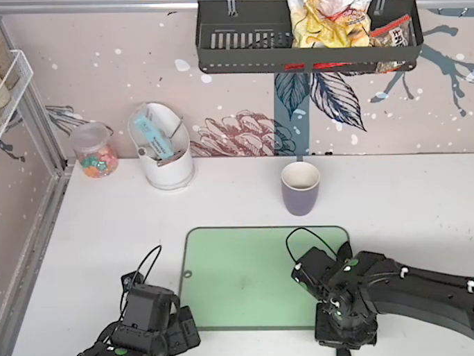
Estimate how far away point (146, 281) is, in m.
0.80
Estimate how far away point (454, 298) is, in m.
0.56
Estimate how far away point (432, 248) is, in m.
1.06
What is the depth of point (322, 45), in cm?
86.7
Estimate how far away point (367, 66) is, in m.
0.90
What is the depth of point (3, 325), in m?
1.01
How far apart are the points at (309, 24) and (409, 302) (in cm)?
51.8
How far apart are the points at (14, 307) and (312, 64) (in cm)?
76.9
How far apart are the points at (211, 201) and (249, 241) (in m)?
0.14
